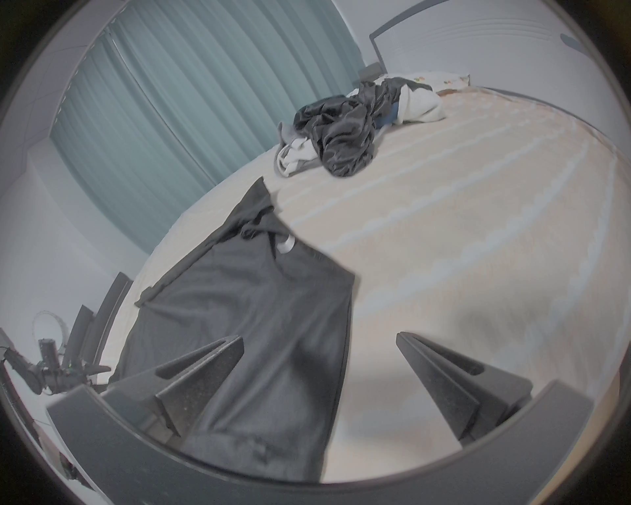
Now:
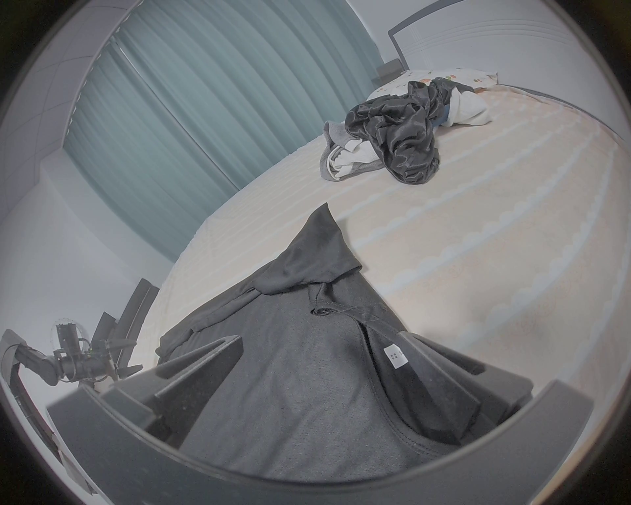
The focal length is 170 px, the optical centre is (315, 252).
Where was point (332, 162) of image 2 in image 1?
[282, 159]
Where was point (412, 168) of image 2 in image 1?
[339, 162]
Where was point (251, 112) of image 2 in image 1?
[231, 109]
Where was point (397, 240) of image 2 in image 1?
[308, 227]
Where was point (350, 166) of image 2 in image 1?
[295, 163]
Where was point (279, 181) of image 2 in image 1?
[246, 178]
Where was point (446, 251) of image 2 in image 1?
[344, 235]
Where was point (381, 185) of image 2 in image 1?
[317, 180]
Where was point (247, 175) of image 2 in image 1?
[225, 171]
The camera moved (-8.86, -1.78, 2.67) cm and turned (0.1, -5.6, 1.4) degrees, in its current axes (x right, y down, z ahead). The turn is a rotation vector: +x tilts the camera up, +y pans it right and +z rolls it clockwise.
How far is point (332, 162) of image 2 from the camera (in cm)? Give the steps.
Same point in image 1: (282, 159)
Lens distortion: too large to triangulate
Depth: about 36.1 cm
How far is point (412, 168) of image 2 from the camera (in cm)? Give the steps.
Same point in image 1: (339, 162)
Lens distortion: too large to triangulate
Depth: about 22.3 cm
